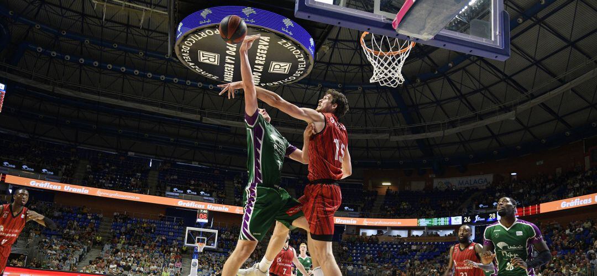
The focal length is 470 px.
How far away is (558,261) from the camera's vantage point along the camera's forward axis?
2028 centimetres

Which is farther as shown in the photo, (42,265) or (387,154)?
(387,154)

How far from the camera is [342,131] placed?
5363mm

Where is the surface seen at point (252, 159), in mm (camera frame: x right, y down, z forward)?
(-518, 242, 5305)

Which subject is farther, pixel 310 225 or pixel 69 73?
pixel 69 73

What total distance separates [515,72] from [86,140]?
99.1 feet

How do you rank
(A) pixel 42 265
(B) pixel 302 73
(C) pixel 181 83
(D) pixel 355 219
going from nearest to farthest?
(B) pixel 302 73 → (A) pixel 42 265 → (C) pixel 181 83 → (D) pixel 355 219

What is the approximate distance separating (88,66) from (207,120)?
782cm

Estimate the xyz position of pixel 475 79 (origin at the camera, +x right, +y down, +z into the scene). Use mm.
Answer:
(9628, -3154, 25688)

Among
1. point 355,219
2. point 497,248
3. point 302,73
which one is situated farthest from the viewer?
point 355,219

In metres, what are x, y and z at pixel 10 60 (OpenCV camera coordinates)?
(-16.77, -4.50, 27.50)

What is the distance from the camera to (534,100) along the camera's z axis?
2345 centimetres

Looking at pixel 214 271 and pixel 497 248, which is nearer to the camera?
pixel 497 248

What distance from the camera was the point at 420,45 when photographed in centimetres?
2348

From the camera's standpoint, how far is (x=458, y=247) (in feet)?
29.8

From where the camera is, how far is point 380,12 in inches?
304

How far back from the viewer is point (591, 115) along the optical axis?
82.7 ft

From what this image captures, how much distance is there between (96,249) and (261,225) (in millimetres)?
26367

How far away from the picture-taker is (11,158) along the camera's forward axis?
30.8m

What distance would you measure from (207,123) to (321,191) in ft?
85.8

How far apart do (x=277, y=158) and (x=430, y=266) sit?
23694mm

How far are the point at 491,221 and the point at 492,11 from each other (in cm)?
2303

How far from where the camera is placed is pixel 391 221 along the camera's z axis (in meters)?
33.3
